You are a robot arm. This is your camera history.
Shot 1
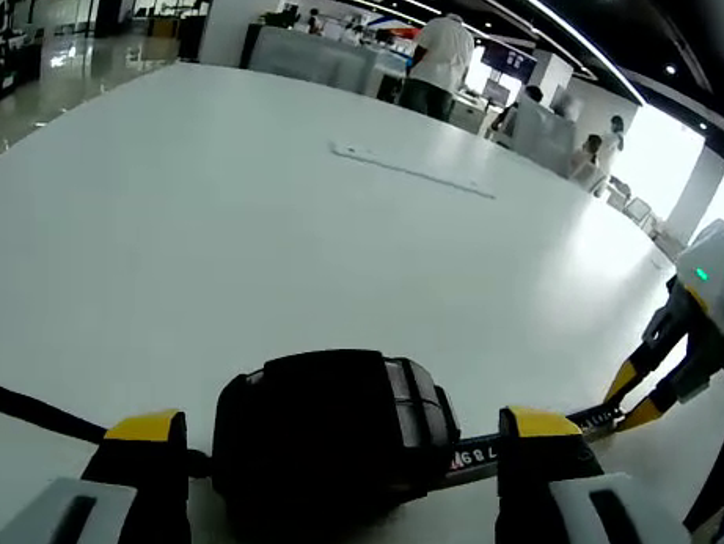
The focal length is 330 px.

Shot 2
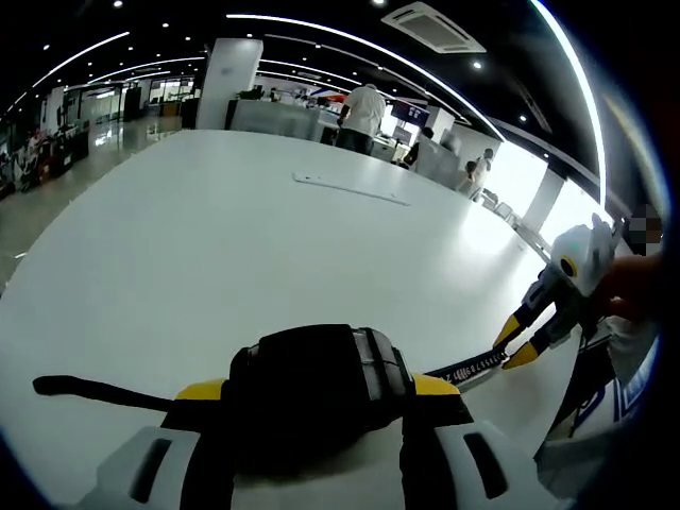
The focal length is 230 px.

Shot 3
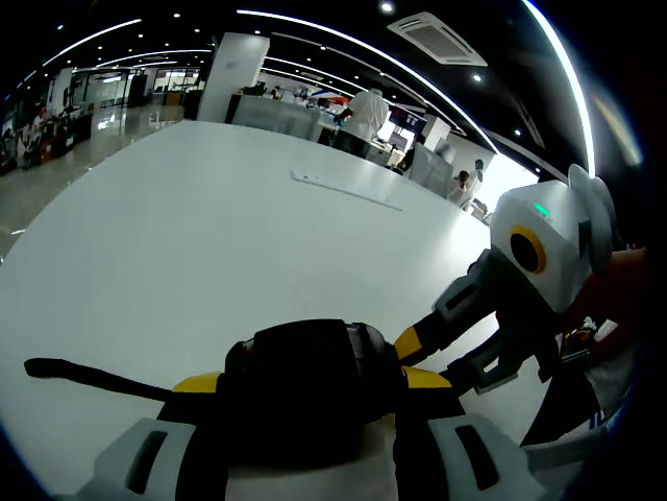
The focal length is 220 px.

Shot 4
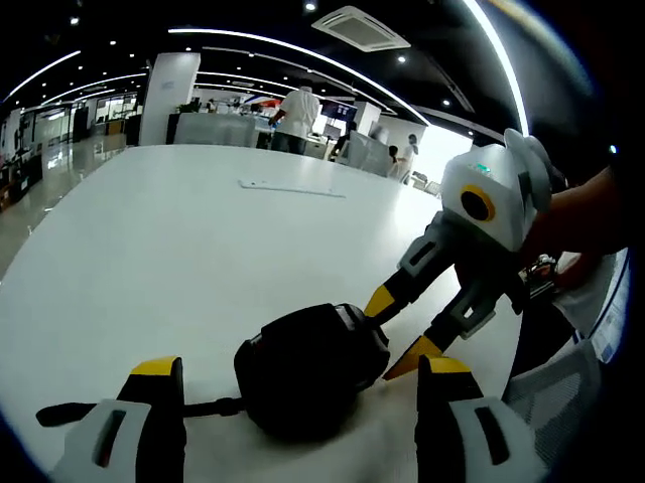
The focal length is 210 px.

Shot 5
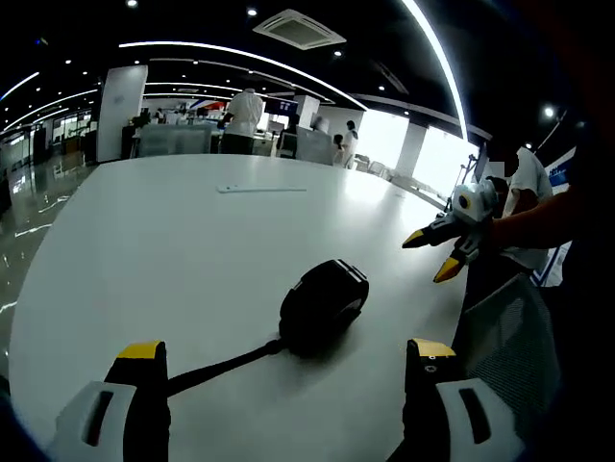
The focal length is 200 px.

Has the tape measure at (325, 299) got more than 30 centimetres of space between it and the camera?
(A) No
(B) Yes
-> A
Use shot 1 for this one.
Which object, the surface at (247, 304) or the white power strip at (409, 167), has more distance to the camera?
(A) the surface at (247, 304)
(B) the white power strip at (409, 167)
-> B
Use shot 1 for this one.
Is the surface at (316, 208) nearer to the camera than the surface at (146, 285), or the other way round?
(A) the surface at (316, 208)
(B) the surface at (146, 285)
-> B
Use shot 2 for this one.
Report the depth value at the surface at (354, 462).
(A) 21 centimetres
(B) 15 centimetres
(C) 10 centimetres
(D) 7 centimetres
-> C
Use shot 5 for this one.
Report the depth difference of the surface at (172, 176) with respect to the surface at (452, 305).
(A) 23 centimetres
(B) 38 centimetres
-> A
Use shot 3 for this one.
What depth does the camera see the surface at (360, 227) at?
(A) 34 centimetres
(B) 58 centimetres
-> A
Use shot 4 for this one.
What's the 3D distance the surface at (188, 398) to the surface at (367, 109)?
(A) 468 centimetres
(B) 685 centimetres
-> B
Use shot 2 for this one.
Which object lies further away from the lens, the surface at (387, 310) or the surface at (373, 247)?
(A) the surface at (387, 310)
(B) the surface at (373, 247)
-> B
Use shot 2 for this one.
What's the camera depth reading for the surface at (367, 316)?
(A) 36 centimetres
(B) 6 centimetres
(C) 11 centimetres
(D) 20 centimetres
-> D
